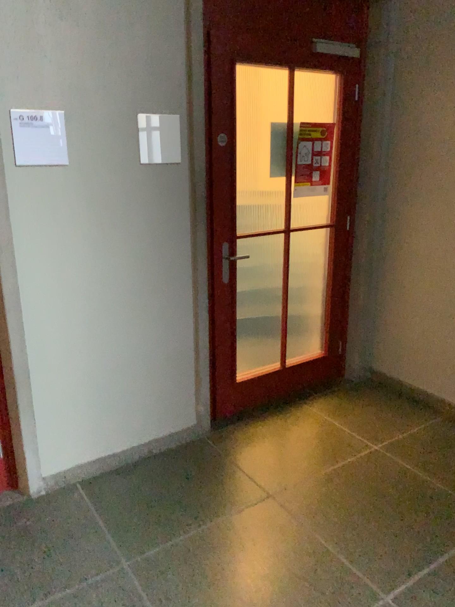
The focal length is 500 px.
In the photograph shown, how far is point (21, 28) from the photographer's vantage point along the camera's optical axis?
6.36ft

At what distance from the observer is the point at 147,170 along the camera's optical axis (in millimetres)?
2344

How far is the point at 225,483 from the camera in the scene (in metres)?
2.45

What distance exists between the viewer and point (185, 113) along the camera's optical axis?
2.39 m

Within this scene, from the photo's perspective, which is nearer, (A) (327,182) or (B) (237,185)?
(B) (237,185)

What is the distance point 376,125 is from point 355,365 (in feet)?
5.29

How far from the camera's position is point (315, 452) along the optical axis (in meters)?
2.68

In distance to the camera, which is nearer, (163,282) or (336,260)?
(163,282)

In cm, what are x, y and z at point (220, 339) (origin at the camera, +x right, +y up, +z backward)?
(-3, -24, -284)

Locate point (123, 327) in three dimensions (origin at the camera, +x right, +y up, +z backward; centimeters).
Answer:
(-50, -15, -245)

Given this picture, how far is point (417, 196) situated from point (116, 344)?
1.98m

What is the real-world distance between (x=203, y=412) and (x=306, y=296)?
98 centimetres

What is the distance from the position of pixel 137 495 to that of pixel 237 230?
1440 millimetres

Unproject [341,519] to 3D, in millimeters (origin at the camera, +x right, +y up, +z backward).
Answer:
(501, -971, -2197)

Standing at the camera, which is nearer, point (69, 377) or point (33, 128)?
point (33, 128)

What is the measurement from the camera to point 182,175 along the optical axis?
8.07ft

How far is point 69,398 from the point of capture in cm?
238

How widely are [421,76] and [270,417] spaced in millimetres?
2186

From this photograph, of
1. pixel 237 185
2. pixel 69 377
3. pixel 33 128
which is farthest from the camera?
pixel 237 185

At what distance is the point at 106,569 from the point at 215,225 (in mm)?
1651

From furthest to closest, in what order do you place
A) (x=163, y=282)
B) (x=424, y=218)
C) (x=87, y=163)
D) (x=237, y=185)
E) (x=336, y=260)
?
(x=336, y=260), (x=424, y=218), (x=237, y=185), (x=163, y=282), (x=87, y=163)

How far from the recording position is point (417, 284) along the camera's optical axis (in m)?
3.15

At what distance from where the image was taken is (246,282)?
9.36ft
